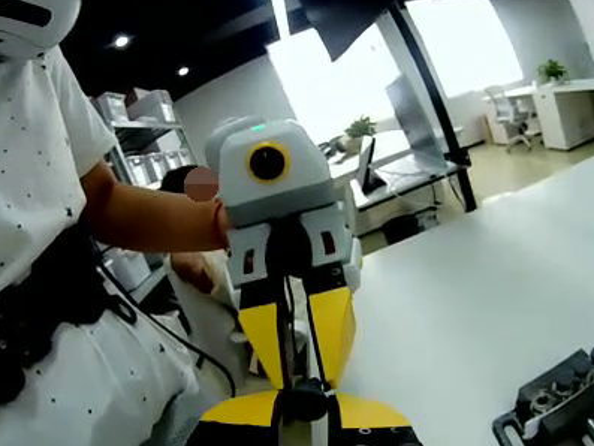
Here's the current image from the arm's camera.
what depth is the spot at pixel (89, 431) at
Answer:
That's 13.1cm.
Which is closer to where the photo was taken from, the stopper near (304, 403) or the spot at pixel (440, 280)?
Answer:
That's the stopper near (304, 403).
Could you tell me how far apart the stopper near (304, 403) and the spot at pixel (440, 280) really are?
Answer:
About 45.6cm.
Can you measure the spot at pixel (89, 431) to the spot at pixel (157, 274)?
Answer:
approx 189.1cm
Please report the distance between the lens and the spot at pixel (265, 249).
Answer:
The depth is 20.3cm.
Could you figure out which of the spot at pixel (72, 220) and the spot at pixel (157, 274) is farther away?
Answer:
The spot at pixel (157, 274) sits farther back.
